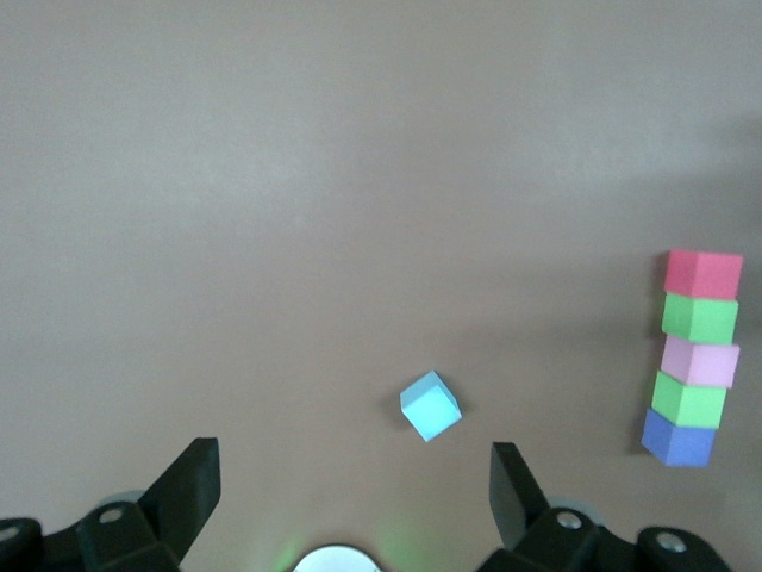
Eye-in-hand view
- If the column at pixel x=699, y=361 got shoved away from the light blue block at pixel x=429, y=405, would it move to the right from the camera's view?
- Yes.
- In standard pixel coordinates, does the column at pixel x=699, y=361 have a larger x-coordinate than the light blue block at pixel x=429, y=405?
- Yes.
